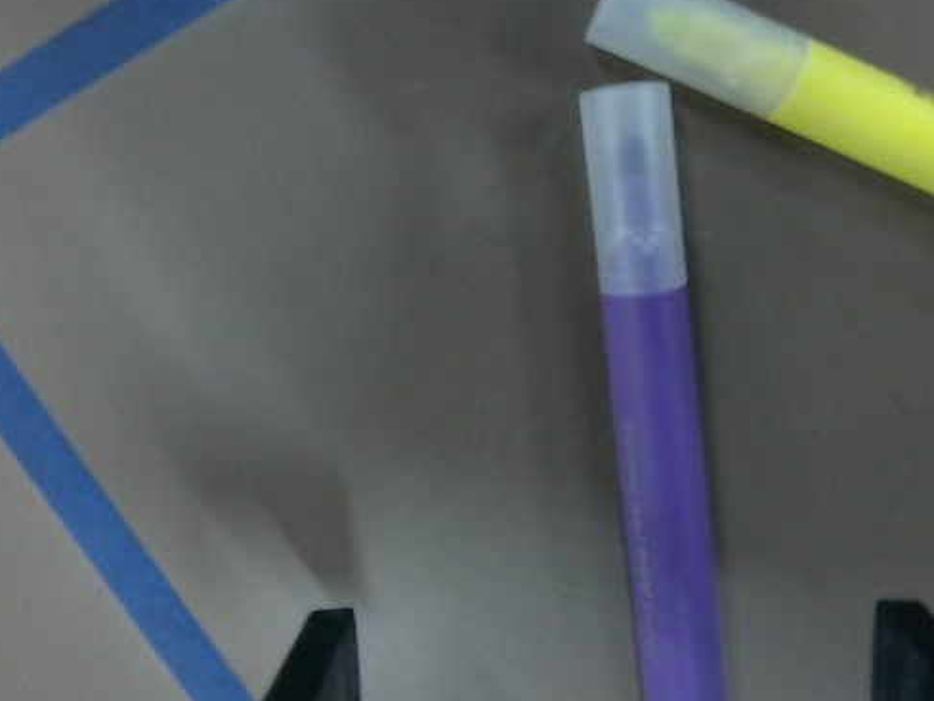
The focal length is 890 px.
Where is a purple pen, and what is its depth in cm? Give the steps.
Position in the image: (661, 480)
Opposite edges: (614, 430), (699, 422)
Apparent span = √((699 - 614)² + (430 - 422)²) = 85 px
True span ≈ 1.6 cm
Depth = focal length · true span / apparent span = 890 · 1.6 / 85 = 16.8 cm
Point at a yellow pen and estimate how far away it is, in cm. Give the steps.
Position in the image: (921, 134)
Opposite edges: (864, 165), (901, 81)
Apparent span = √((901 - 864)² + (165 - 81)²) = 92 px
True span ≈ 1.5 cm
Depth = focal length · true span / apparent span = 890 · 1.5 / 92 = 14.5 cm
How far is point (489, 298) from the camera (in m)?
0.162
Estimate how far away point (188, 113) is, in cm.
15.4
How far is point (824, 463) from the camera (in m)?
0.170
